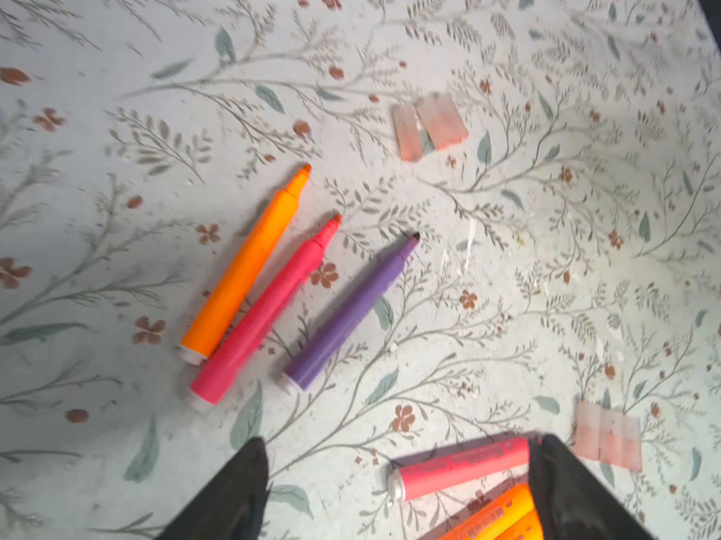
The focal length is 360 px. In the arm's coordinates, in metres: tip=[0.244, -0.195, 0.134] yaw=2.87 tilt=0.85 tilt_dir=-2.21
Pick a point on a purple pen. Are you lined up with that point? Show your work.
Purple pen: at (306, 365)
Spot straight below the gripper: (313, 416)
Gap right in the picture ≈ -0.008 m
Gap up in the picture ≈ 0.025 m
Picture right, in the arm's axes = (cos(yaw), sin(yaw)) = (cos(2.87), sin(2.87)) = (-0.963, 0.268)
Picture up, in the arm's axes = (-sin(yaw), cos(yaw)) = (-0.268, -0.963)
Move = gap right × picture right + gap up × picture up = -0.008 × (-0.963, 0.268) + 0.025 × (-0.268, -0.963) = (0.001, -0.026) m
Target = tip + move = (0.244, -0.195) + (0.001, -0.026) = (0.245, -0.221) m
Length of the move = √(0.001² + (-0.026)²) = 0.026 m
Lined up (within 0.02 m)? 0.026 ≥ 0.02, so no
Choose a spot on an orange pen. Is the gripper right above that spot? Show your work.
Orange pen: at (214, 319)
Spot straight below the gripper: (313, 416)
Gap right in the picture ≈ -0.055 m
Gap up in the picture ≈ 0.046 m
Picture right, in the arm's axes = (cos(yaw), sin(yaw)) = (cos(2.87), sin(2.87)) = (-0.963, 0.268)
Picture up, in the arm's axes = (-sin(yaw), cos(yaw)) = (-0.268, -0.963)
Move = gap right × picture right + gap up × picture up = -0.055 × (-0.963, 0.268) + 0.046 × (-0.268, -0.963) = (0.041, -0.059) m
Target = tip + move = (0.244, -0.195) + (0.041, -0.059) = (0.285, -0.254) m
Length of the move = √(0.041² + (-0.059)²) = 0.072 m
Lined up (within 0.02 m)? 0.072 ≥ 0.02, so no
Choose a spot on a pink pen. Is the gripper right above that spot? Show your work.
Pink pen: at (228, 361)
Spot straight below the gripper: (313, 416)
Gap right in the picture ≈ -0.047 m
Gap up in the picture ≈ 0.026 m
Picture right, in the arm's axes = (cos(yaw), sin(yaw)) = (cos(2.87), sin(2.87)) = (-0.963, 0.268)
Picture up, in the arm's axes = (-sin(yaw), cos(yaw)) = (-0.268, -0.963)
Move = gap right × picture right + gap up × picture up = -0.047 × (-0.963, 0.268) + 0.026 × (-0.268, -0.963) = (0.038, -0.038) m
Target = tip + move = (0.244, -0.195) + (0.038, -0.038) = (0.282, -0.233) m
Length of the move = √(0.038² + (-0.038)²) = 0.054 m
Lined up (within 0.02 m)? 0.054 ≥ 0.02, so no
